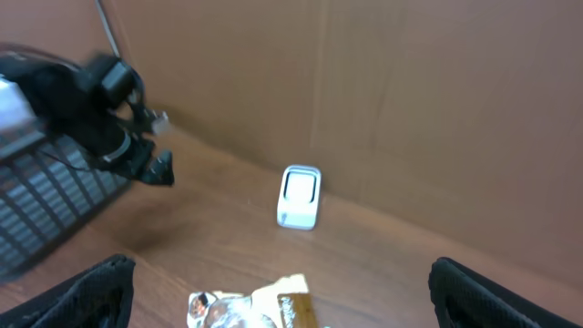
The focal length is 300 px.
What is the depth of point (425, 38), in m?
0.470
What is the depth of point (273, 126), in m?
0.762
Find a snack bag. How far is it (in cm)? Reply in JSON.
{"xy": [276, 308], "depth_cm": 53.4}
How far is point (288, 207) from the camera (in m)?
0.684
